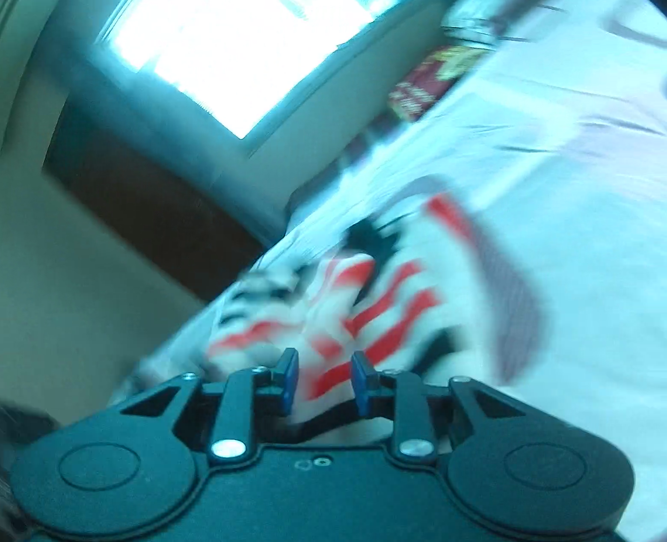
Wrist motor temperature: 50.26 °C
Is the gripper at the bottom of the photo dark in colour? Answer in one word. Yes
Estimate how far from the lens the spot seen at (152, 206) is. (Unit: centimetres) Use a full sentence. From the lens, the spot seen at (152, 206) is about 199.6 cm away.
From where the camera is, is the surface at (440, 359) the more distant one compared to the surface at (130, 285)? no
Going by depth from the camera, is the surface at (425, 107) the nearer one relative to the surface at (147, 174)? yes
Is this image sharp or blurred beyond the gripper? The scene beyond the gripper is noticeably blurred, as if from motion.
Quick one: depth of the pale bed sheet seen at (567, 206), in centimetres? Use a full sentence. The pale bed sheet seen at (567, 206) lies at roughly 16.5 cm from the camera.
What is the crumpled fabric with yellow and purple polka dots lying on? The crumpled fabric has red, black and white stripes rather than polka dots, and it lies on a pale sheet.
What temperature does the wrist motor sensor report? 50.26 °C
